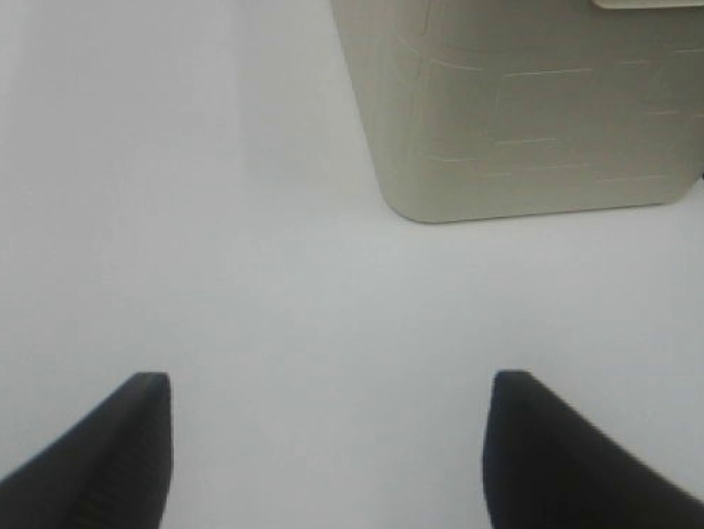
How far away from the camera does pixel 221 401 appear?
14.55 inches

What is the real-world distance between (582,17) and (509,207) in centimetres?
14.4

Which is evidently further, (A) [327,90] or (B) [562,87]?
(A) [327,90]

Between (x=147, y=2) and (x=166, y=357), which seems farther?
(x=147, y=2)

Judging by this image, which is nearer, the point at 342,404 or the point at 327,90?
the point at 342,404

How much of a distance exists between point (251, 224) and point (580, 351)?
0.21 m

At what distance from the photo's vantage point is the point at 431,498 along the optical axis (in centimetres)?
35.0

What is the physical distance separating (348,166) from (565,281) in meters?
0.16

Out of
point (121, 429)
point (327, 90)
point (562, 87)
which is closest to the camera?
point (121, 429)

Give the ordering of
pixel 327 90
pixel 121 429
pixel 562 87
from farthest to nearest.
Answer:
1. pixel 327 90
2. pixel 562 87
3. pixel 121 429

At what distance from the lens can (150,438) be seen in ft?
0.34

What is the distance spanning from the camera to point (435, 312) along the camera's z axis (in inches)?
16.26

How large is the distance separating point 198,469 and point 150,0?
15.25 inches

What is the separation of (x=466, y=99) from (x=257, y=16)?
27.0cm

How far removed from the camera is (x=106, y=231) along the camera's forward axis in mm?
425

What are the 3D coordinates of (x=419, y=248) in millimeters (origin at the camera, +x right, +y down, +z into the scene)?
(42, -10, 440)

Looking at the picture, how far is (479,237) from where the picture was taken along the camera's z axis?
449 mm

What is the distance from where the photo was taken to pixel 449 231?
17.68 inches

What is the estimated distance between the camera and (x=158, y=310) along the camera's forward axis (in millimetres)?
398

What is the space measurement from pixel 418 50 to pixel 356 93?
0.15 meters

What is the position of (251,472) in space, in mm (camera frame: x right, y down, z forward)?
(-49, 101, 350)

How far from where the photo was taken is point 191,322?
1.296 feet

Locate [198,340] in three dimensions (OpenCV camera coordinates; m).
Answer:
(-0.084, 0.041, 0.389)
